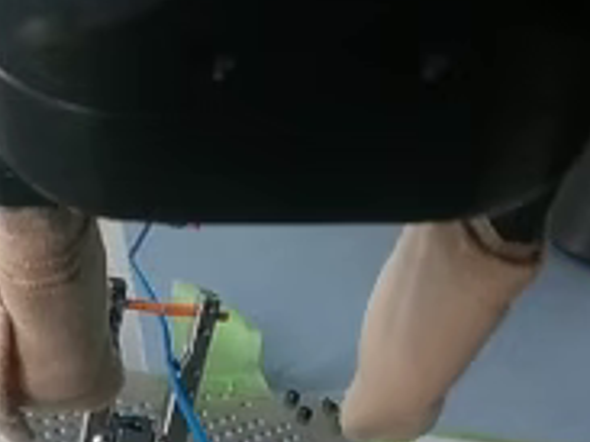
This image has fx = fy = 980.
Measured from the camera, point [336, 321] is 0.94m away.
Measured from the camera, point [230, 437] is 0.62m away.
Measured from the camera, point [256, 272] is 0.99m away.
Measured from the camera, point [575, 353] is 1.00m away.
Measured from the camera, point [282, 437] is 0.64m away.
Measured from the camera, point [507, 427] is 0.79m away.
